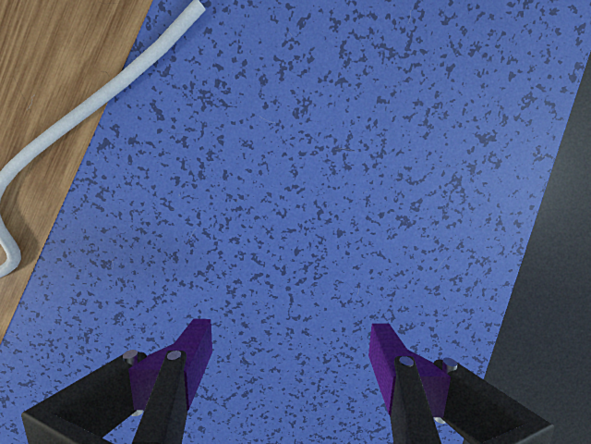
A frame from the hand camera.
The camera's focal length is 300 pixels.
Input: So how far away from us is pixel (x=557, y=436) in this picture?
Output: 103.0cm.
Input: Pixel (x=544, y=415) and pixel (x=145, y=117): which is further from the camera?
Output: Pixel (x=544, y=415).
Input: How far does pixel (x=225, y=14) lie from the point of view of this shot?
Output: 16.6cm.
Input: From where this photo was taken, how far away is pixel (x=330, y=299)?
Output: 20.9cm.
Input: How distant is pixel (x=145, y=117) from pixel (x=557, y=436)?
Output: 151.5cm.
